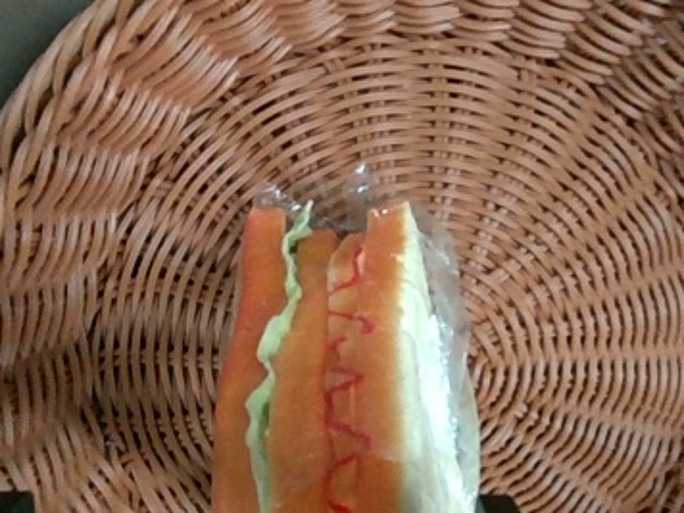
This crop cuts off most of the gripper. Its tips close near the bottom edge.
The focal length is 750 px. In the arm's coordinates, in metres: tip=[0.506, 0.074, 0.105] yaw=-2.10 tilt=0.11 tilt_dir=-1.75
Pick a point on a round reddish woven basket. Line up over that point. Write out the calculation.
Round reddish woven basket: pixel (658, 183)
Going straight down, the gripper lands at: (261, 508)
Gap right in the picture ≈ 0.142 m
Gap up in the picture ≈ 0.069 m
Picture right, in the arm's axes = (cos(yaw), sin(yaw)) = (cos(-2.10), sin(-2.10)) = (-0.505, -0.863)
Picture up, in the arm's axes = (-sin(yaw), cos(yaw)) = (0.863, -0.505)
Move = gap right · picture right + gap up · picture up = 0.142 · (-0.505, -0.863) + 0.069 · (0.863, -0.505) = (-0.012, -0.157) m
Target = tip + move = (0.506, 0.074) + (-0.012, -0.157) = (0.494, -0.083) m
Distance to move = √((-0.012)² + (-0.157)²) = 0.157 m
Lined up already (within 0.02 m)? 0.157 ≥ 0.02, so no
